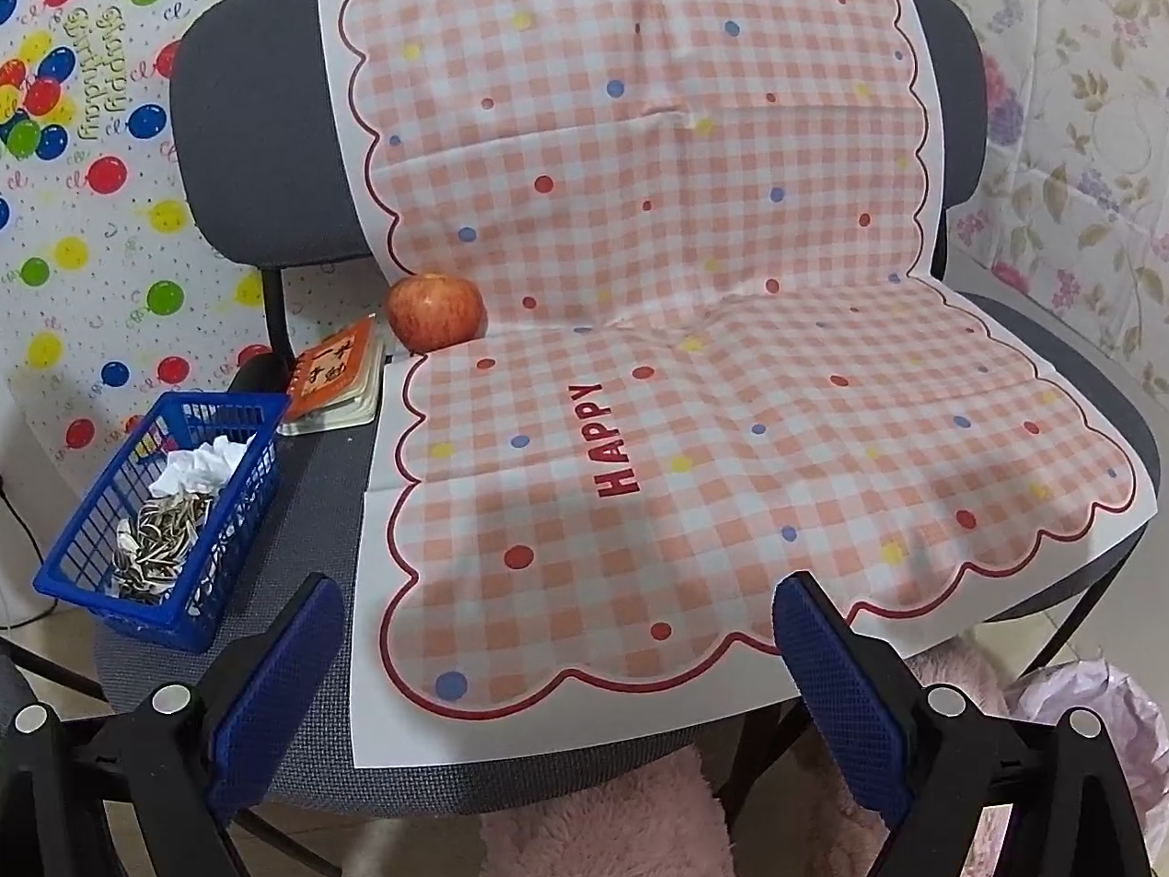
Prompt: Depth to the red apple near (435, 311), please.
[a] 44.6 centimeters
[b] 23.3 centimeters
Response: a

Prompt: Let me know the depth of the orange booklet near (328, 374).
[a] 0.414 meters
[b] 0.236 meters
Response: a

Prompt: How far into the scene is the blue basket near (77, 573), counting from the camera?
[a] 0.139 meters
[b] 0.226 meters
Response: b

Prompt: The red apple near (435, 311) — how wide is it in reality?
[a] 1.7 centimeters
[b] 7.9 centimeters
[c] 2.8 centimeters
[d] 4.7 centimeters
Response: b

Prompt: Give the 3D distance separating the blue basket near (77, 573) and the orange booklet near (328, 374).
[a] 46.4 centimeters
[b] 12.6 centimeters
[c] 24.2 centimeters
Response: c

